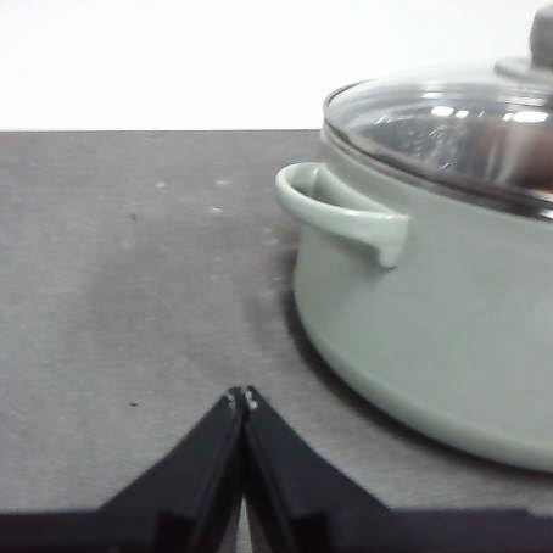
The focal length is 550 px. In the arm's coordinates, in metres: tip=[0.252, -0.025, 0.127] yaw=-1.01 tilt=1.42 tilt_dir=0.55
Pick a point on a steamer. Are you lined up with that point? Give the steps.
Steamer: pixel (464, 280)
Where the gripper would land if it went straight down: below the image
Error right in the image ≈ 0.091 m
Error up in the image ≈ 0.094 m
Image right, in the arm's axes = (cos(yaw), sin(yaw)) = (cos(-1.01), sin(-1.01)) = (0.532, -0.847)
Image up, in the arm's axes = (-sin(yaw), cos(yaw)) = (0.847, 0.532)
Move = error right × image right + error up × image up = 0.091 × (0.532, -0.847) + 0.094 × (0.847, 0.532) = (0.128, -0.027) m
New position = tip + move = (0.252, -0.025) + (0.128, -0.027) = (0.380, -0.052) m
Length of the move = √(0.128² + (-0.027)²) = 0.131 m
Lined up (within 0.02 m)? 0.131 ≥ 0.02, so no
